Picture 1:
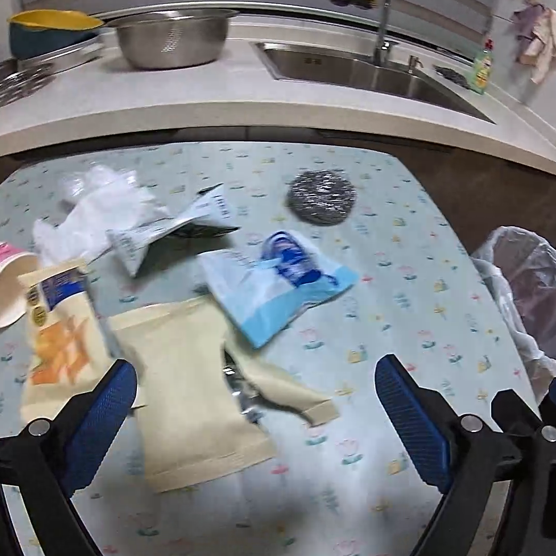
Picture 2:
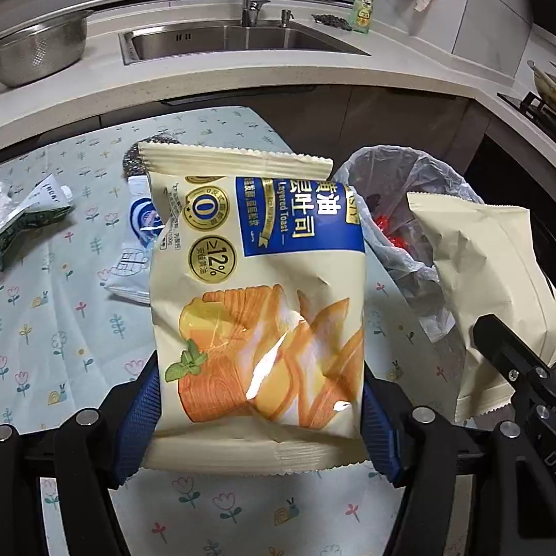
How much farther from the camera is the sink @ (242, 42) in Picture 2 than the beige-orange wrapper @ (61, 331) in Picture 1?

60.2cm

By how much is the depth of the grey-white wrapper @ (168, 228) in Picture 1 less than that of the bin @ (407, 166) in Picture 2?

21.0cm

